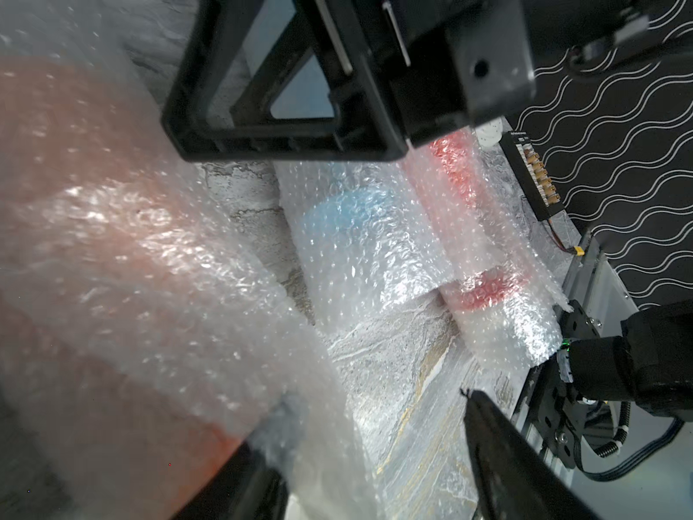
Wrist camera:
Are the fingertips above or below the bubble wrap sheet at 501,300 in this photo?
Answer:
Below
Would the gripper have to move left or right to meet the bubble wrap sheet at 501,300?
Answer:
Right
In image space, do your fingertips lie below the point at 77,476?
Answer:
No
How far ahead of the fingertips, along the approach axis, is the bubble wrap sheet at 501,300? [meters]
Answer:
Around 0.133 m
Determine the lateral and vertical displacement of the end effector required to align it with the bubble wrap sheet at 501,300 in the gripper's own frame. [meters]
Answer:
0.093 m to the right, then 0.055 m down
